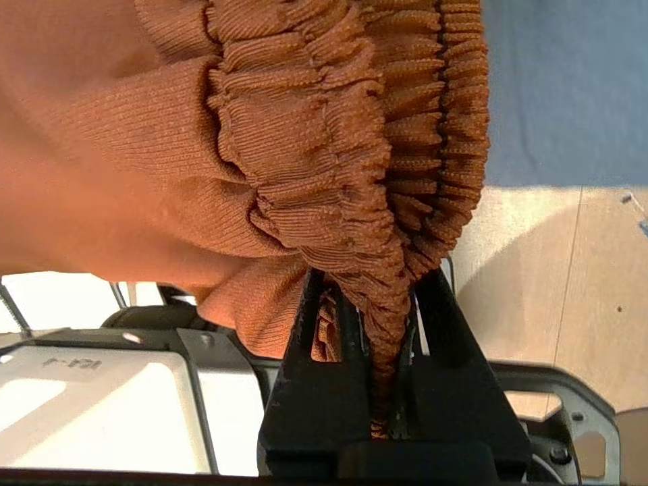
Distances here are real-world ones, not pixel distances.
(1) distance point (641, 371) and point (507, 199)
Solution: About 43.7 centimetres.
(2) Point (530, 128) and point (507, 199): which of them is farther from the lens?
Solution: Point (507, 199).
(3) Figure out whether point (593, 167) or point (641, 371) is nearer the camera.
Solution: Point (593, 167).
(4) Any idea how far point (530, 128) is from point (534, 35)?
Solution: About 3.8 centimetres.
